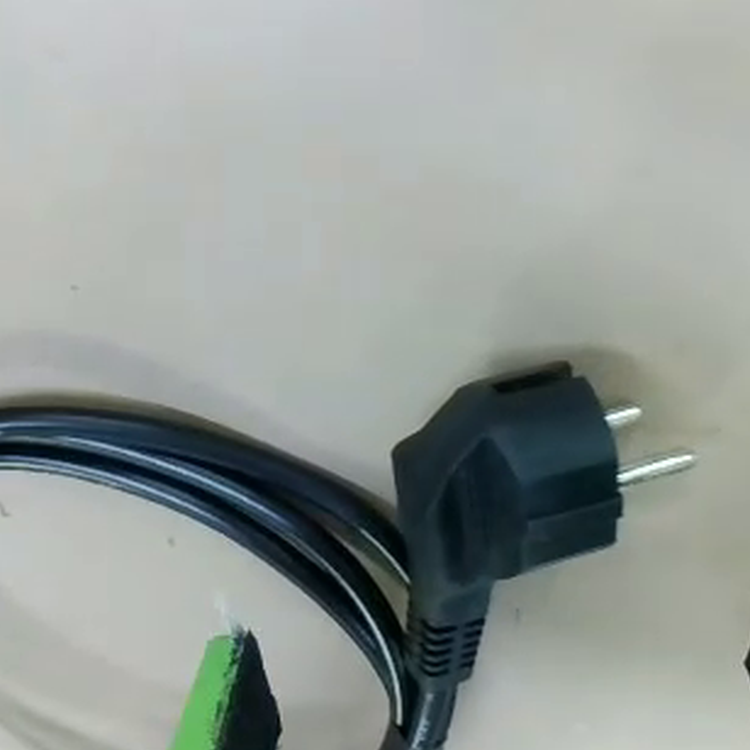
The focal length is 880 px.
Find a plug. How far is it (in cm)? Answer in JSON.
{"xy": [512, 478], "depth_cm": 14.7}
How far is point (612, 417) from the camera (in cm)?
17.4
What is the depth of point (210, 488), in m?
0.182
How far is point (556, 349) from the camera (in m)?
0.171
